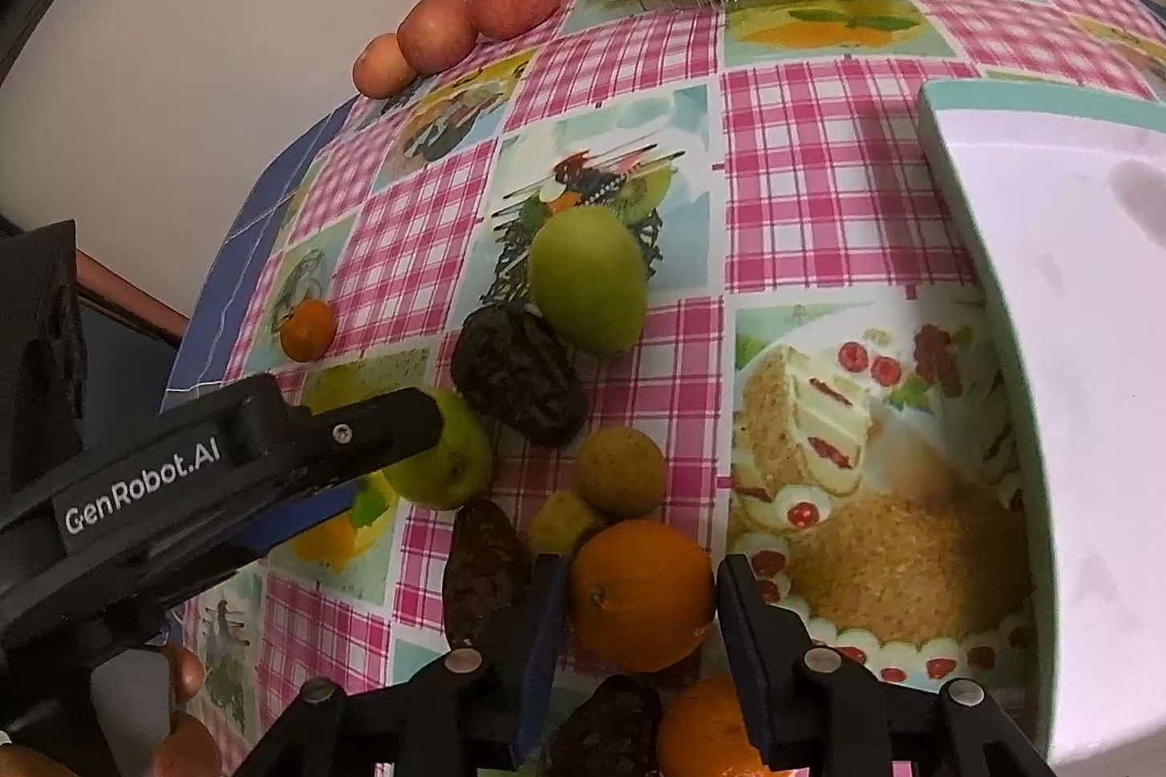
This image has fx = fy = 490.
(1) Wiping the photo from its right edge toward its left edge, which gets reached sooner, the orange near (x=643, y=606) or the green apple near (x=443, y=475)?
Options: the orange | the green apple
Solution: the orange
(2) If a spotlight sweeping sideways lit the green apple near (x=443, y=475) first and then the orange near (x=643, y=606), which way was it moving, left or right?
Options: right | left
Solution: right
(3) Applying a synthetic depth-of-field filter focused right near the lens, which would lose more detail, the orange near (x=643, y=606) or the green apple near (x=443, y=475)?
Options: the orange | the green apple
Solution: the green apple
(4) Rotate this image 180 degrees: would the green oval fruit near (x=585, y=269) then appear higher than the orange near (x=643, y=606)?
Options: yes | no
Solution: no
